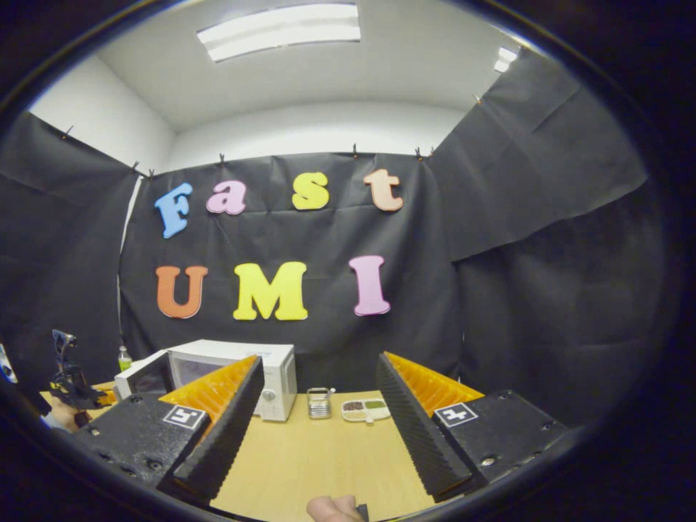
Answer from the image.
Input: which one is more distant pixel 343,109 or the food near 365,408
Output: Pixel 343,109
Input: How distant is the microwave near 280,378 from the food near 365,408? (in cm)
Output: 33.4 cm
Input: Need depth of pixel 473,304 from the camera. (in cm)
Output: 91.7 cm
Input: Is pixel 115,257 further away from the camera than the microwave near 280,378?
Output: Yep
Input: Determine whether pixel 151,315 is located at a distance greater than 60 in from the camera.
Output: Nope
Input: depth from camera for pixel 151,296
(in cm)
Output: 89.2 cm
